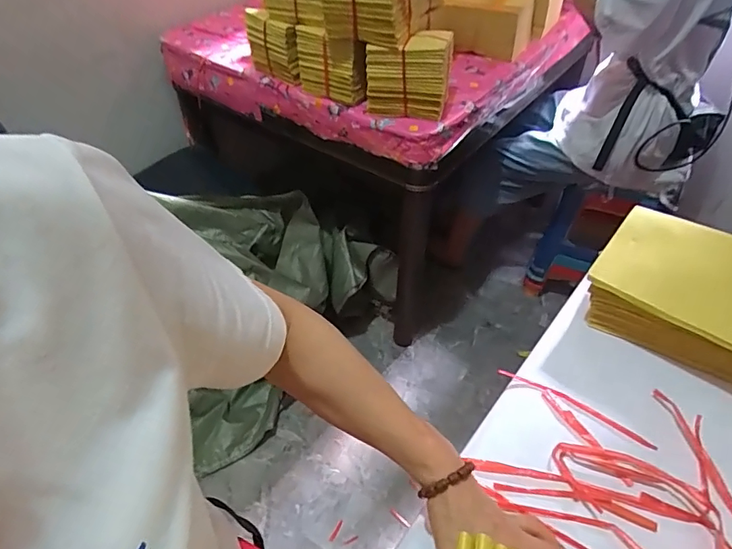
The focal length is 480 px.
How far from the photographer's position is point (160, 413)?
201 millimetres

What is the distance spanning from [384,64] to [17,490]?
1.002 meters

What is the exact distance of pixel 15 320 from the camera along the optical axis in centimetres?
16.1

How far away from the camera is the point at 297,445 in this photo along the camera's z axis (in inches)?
55.13

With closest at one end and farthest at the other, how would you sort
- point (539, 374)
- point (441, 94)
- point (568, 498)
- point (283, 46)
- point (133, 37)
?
point (568, 498) < point (539, 374) < point (441, 94) < point (283, 46) < point (133, 37)

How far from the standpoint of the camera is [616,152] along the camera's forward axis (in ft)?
4.137

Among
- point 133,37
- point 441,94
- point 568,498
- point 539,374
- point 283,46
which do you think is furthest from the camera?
point 133,37

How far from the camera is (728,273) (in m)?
0.484

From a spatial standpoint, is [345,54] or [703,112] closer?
[345,54]

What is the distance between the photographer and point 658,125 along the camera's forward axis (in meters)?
1.203

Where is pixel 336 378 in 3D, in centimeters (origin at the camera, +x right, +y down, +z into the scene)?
(-2.4, 8.5, 38.2)

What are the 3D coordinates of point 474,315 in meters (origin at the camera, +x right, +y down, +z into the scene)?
(0.390, 0.152, 1.722)

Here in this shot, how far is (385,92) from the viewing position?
1.048m

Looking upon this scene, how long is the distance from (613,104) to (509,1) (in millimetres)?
390

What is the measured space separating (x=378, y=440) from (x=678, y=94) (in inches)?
47.46

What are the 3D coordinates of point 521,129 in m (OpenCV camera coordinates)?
(0.478, -0.446, 1.497)

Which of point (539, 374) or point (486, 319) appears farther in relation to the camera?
point (486, 319)

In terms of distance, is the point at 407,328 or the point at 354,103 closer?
the point at 354,103

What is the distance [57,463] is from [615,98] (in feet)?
4.493

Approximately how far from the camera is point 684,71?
1149 millimetres

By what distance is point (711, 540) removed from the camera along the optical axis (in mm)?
402

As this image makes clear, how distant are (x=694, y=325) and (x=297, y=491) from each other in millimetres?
1115

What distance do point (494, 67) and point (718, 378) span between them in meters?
0.920
